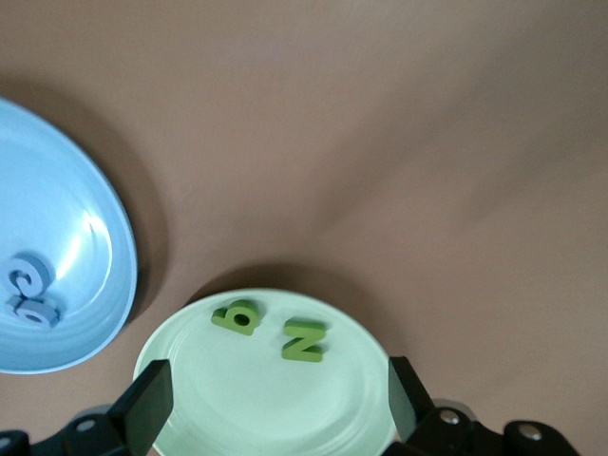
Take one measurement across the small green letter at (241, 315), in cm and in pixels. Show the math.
Actual span ≈ 3.0 cm
Edges: (220, 308), (259, 322)
Span in the image = sqrt((259 - 220)^2 + (322 - 308)^2) = 41 px
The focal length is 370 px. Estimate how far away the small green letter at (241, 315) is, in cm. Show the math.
Depth = focal length * actual span / span in the image = 370 * 3.0 / 41 = 27.1 cm
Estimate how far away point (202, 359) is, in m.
0.29
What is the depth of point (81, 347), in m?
0.27
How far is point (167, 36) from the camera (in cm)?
21.8
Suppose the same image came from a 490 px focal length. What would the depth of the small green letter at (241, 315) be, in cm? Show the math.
Depth = focal length * actual span / span in the image = 490 * 3.0 / 41 = 35.9 cm
